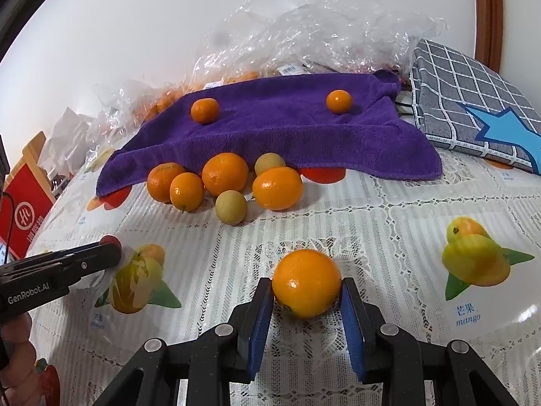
After rotating the photo 90 degrees clockwise, is the blue star @ x=500, y=123 higher or lower than the orange @ x=306, y=279? Answer: lower
Sorting items by how far they are from the camera, farthest first, does the orange @ x=306, y=279 come after the blue star @ x=500, y=123? Answer: yes
If the photo is rotated 90 degrees clockwise, which ends up farther left: the blue star @ x=500, y=123 or the orange @ x=306, y=279? Answer: the orange
If something were placed exactly halfway between the orange @ x=306, y=279 and the blue star @ x=500, y=123, would it appear to the left of the orange @ x=306, y=279? Answer: no
